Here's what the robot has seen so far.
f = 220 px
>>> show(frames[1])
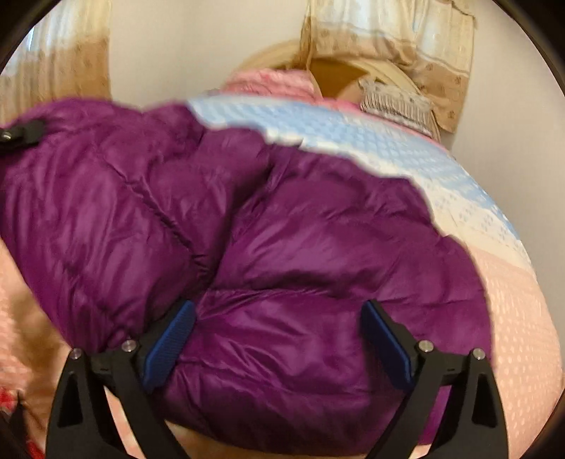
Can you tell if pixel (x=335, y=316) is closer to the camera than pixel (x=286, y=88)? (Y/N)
Y

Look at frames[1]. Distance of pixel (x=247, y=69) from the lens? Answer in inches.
around 57 inches

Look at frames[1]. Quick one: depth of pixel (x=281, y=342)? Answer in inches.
around 4 inches

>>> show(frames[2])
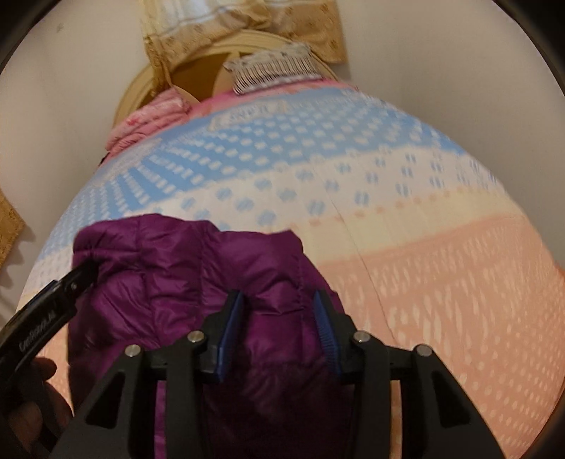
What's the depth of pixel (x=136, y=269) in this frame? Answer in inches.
around 5 inches

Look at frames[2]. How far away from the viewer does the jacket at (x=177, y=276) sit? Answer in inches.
around 5 inches

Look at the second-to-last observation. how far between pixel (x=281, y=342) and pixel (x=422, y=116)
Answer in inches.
around 66 inches

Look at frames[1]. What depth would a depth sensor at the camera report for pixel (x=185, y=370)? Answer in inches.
around 3 inches

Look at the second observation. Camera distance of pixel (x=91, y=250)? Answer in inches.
around 5 inches

